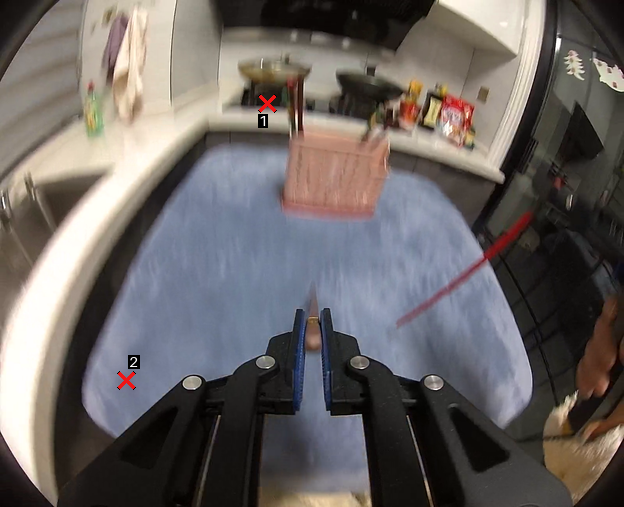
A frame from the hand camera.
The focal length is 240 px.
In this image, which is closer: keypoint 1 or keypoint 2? Keypoint 2
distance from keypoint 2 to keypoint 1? Around 97.8 cm
